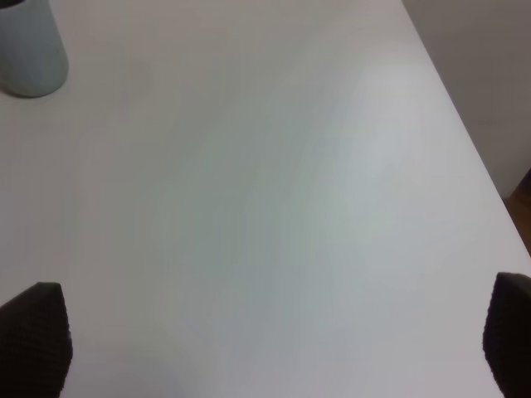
> would 150 millimetres of forward travel leave the gripper short of the teal cup near x=29, y=50
Answer yes or no.
Yes.
> Which direction and how far sideways to align the fingertips with the teal cup near x=29, y=50?
Left 186 millimetres.
